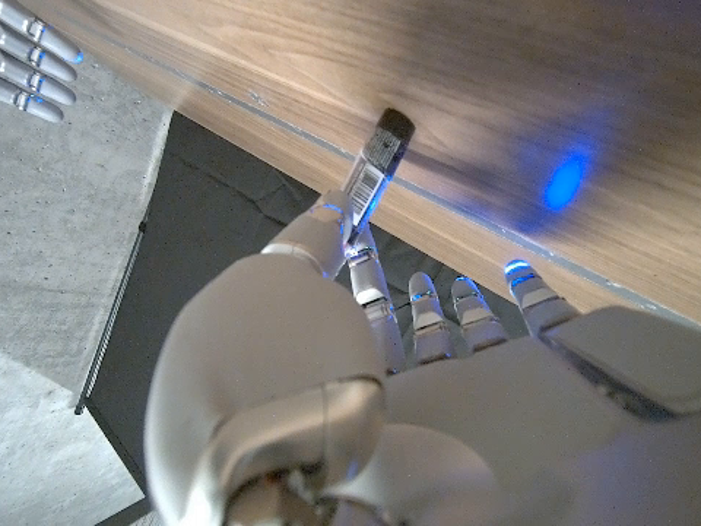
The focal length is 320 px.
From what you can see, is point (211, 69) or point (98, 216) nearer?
point (211, 69)

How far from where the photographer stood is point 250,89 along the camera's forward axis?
9.90 inches

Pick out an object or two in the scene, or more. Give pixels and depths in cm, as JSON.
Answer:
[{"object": "lipstick", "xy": [373, 165], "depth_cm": 14.2}]

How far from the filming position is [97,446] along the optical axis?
3.726 ft

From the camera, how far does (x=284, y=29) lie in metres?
0.14

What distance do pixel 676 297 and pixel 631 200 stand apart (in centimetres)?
8.4

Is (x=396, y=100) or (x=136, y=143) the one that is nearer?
(x=396, y=100)

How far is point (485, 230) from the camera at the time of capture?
22.9cm

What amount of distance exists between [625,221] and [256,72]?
209mm

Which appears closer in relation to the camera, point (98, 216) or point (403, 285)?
point (403, 285)

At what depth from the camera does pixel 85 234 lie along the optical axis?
80.2cm

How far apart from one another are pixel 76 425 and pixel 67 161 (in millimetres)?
807

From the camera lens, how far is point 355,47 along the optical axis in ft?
0.41

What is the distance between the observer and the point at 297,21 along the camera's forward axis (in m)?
0.13

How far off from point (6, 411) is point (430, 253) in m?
1.14

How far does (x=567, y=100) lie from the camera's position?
0.09 meters

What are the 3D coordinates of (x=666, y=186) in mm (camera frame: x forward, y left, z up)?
(98, -93, 21)

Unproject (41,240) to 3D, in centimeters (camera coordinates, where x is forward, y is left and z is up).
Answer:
(73.0, 70.0, 4.6)
